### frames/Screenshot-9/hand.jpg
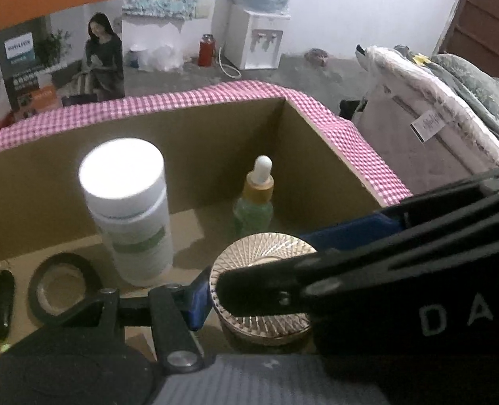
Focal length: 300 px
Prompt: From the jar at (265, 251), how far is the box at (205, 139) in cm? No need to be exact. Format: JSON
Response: {"answer_cm": 12}

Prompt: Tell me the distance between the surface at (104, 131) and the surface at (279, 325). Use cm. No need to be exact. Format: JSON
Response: {"answer_cm": 16}

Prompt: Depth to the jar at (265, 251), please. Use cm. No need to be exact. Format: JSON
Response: {"answer_cm": 14}

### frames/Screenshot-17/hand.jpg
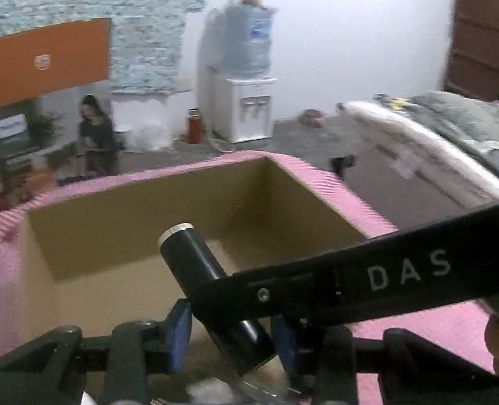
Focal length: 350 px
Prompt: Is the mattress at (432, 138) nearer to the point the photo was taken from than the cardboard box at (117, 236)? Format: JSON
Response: {"answer": false}

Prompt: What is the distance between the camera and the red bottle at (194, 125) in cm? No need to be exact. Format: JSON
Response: {"answer_cm": 179}

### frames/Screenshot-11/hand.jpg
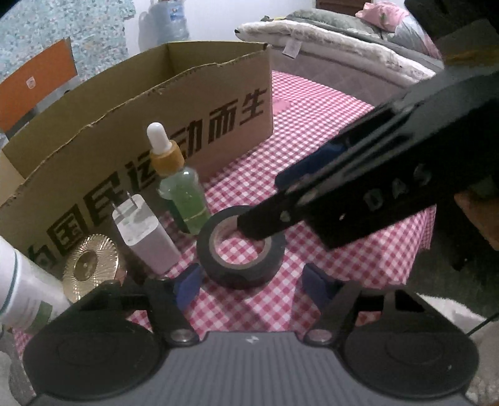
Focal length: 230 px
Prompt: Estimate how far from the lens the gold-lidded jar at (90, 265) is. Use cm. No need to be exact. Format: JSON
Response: {"answer_cm": 13}

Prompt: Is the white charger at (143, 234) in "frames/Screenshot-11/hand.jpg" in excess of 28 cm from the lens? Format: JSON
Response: {"answer": false}

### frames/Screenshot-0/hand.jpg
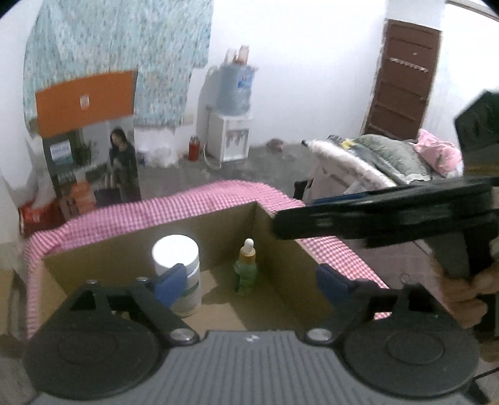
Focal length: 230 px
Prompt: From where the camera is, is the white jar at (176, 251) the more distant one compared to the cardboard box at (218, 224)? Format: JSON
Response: {"answer": false}

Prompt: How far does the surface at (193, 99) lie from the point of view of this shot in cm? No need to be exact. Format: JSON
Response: {"answer_cm": 152}

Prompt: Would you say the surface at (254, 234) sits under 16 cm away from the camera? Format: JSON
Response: {"answer": false}

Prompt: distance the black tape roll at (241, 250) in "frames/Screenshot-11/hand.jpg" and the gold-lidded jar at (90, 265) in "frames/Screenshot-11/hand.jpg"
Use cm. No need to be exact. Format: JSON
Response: {"answer_cm": 11}

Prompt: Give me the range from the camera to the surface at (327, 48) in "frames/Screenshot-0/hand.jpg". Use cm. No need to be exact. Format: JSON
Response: {"answer_cm": 172}

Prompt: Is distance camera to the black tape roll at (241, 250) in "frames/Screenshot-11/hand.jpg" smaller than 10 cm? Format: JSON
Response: {"answer": false}

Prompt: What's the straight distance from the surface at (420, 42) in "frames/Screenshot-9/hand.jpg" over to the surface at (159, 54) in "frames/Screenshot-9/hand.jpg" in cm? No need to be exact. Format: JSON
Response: {"answer_cm": 216}

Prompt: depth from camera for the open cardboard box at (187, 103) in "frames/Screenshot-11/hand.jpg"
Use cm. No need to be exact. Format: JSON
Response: {"answer_cm": 16}

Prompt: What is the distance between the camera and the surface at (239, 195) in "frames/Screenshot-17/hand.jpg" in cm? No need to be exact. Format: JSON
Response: {"answer_cm": 45}

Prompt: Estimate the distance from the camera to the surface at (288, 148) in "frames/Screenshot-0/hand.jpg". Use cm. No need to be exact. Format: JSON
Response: {"answer_cm": 213}

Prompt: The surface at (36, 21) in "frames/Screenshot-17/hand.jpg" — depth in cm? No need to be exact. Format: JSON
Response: {"answer_cm": 128}

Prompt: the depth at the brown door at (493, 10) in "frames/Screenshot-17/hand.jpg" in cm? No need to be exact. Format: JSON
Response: {"answer_cm": 197}

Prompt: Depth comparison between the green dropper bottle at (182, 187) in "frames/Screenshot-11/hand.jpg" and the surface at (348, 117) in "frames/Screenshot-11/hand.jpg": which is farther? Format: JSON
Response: {"answer": "surface at (348, 117) in \"frames/Screenshot-11/hand.jpg\""}

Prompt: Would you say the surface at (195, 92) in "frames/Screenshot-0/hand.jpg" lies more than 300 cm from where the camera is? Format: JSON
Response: {"answer": false}

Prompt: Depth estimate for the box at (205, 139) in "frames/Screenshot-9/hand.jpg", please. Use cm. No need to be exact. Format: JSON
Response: {"answer_cm": 23}

